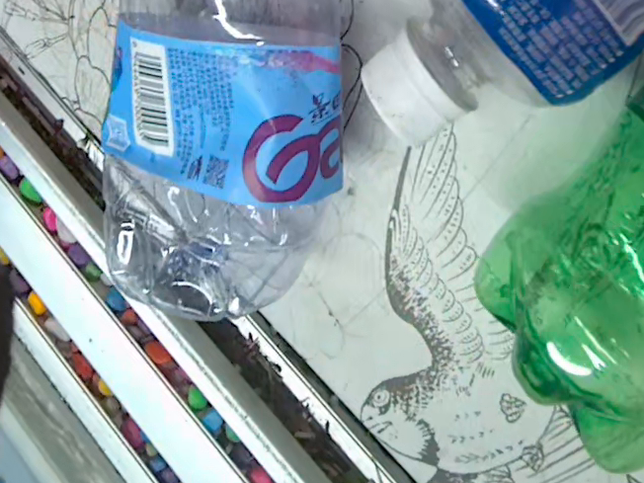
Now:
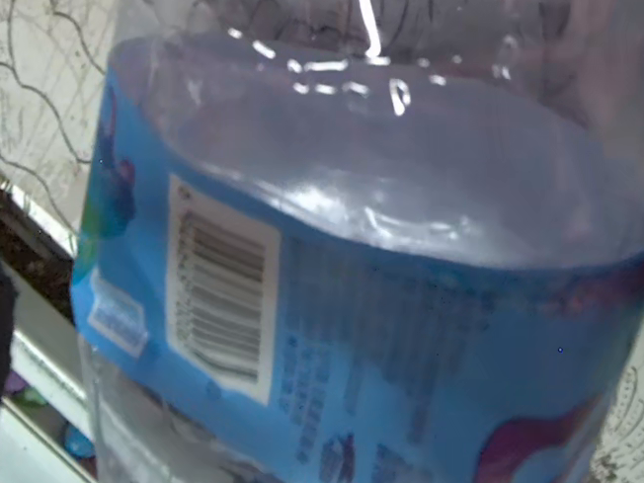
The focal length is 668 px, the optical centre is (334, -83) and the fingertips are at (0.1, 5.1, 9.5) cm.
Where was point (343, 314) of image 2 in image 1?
[193, 89]
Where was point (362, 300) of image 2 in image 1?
[197, 76]
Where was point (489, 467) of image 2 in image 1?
[251, 148]
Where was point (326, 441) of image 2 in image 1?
[192, 162]
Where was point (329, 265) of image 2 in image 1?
[184, 59]
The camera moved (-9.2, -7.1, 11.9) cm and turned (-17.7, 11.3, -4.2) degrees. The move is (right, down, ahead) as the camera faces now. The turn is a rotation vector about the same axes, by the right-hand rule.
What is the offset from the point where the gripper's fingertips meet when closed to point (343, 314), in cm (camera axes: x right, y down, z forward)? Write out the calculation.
Match in image 1: (193, 89)
Lens distortion: small
Corrected for the turn = (193, 89) rotated by (17.7, -11.3, 4.2) degrees = (48, -133)
Parallax in y = -133 − 314 = -447 px
Pixels from centre = -133 − (-83) = -50 px
Depth = (focal length × move down − pixels from centre × move ahead) / parallax = (668 × (-7.1) − (-50) × 11.9) / (-447) = (-4742.8 − (-595)) / (-447) = -4147.8 / (-447) = 9.3 cm
Right of the camera ≈ 0.1 cm
Down from the camera ≈ 5.1 cm
Offset = (right, down, depth) − fingertips = (0.1, 5.1, 9.3) − (0.1, 5.1, 9.5) = (0.0, 0.0, -0.2) cm
Between the fingers? yes
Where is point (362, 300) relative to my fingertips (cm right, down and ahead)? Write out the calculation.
Match in image 1: (197, 76)
Lens distortion: small
Corrected for the turn = (197, 76) rotated by (17.7, -11.3, 4.2) degrees = (52, -146)
Parallax in y = -146 − 300 = -446 px
Pixels from centre = -146 − (-83) = -63 px
Depth = (focal length × move down − pixels from centre × move ahead) / parallax = (668 × (-7.1) − (-63) × 11.9) / (-446) = (-4742.8 − (-749.7)) / (-446) = -3993.1 / (-446) = 9.0 cm
Right of the camera ≈ 0.4 cm
Down from the camera ≈ 4.8 cm
Offset = (right, down, depth) − fingertips = (0.4, 4.8, 9.0) − (0.1, 5.1, 9.5) = (0.3, -0.3, -0.5) cm
Between the fingers? yes
